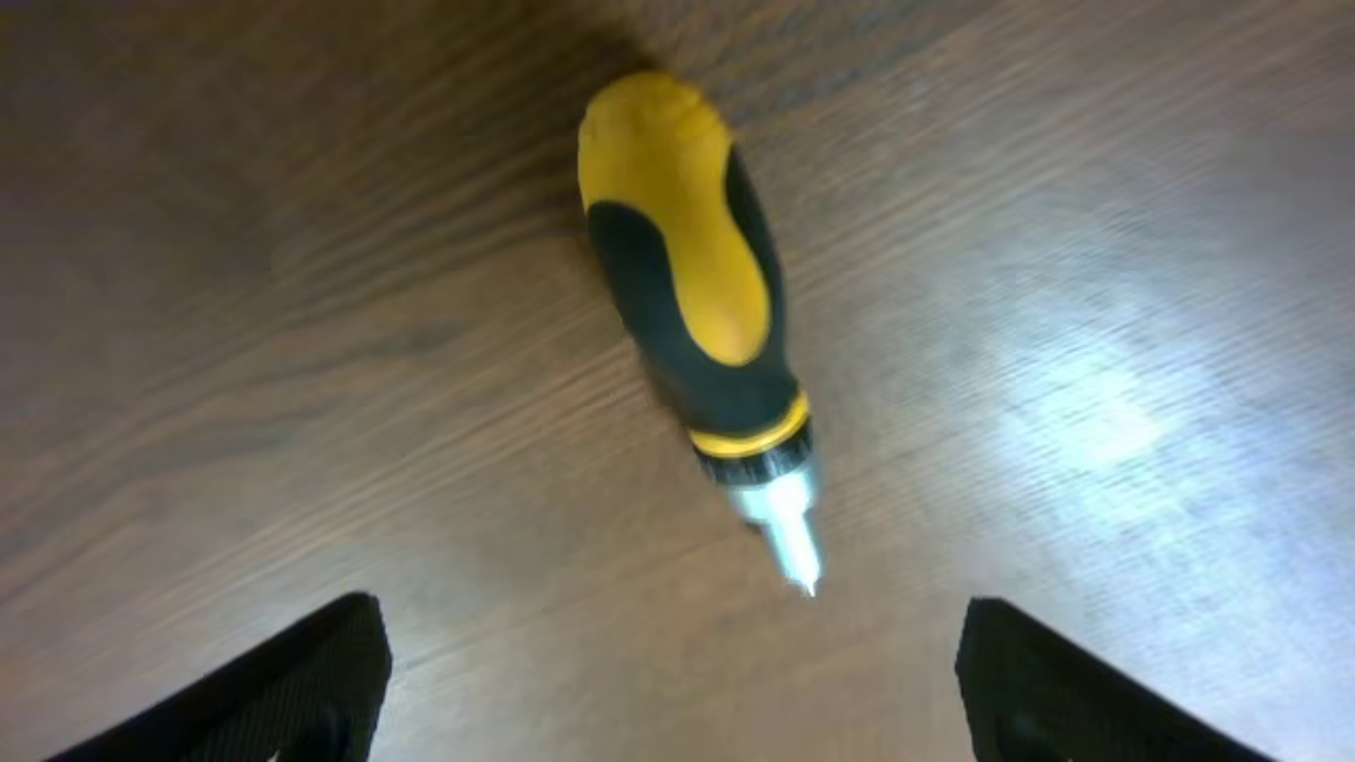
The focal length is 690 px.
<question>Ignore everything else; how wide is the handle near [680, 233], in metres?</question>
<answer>0.028 m or so.</answer>
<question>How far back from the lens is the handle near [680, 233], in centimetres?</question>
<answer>Somewhere near 10.9 cm.</answer>
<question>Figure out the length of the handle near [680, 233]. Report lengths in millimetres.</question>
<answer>Best guess, 70 mm.</answer>
